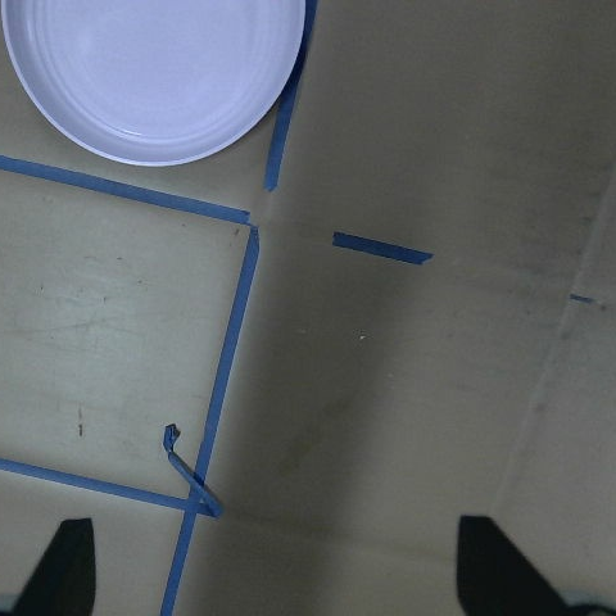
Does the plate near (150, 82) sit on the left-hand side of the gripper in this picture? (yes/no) yes
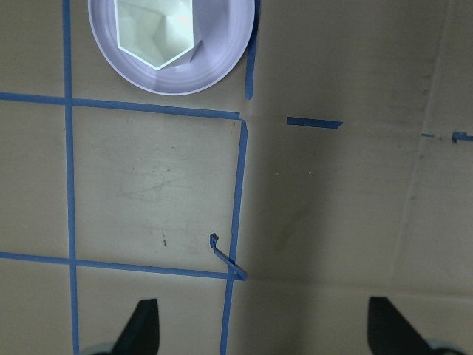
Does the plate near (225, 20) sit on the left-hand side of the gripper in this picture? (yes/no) yes
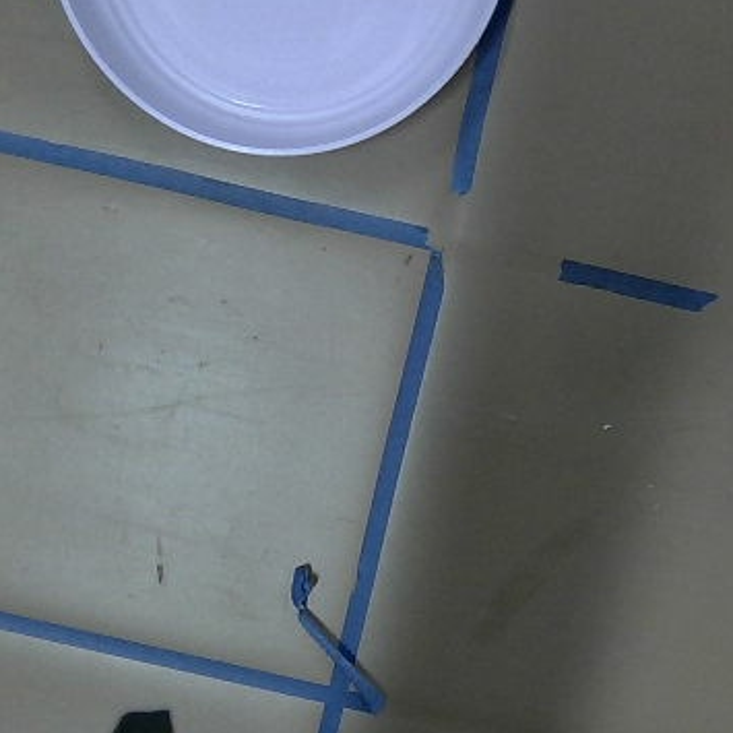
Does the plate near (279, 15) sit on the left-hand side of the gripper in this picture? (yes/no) yes
